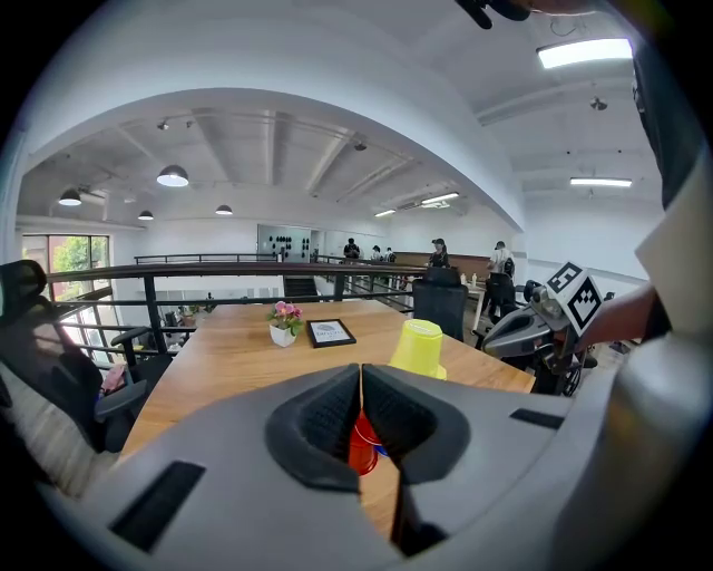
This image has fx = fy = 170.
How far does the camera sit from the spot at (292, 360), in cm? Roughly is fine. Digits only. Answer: 44
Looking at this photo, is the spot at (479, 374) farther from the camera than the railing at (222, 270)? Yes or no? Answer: No.
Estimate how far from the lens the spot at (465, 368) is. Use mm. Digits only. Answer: 444
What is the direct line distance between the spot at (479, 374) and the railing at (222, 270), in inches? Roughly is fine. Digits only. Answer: 50
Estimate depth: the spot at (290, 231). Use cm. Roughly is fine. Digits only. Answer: 556
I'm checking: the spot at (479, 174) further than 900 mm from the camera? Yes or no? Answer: Yes.
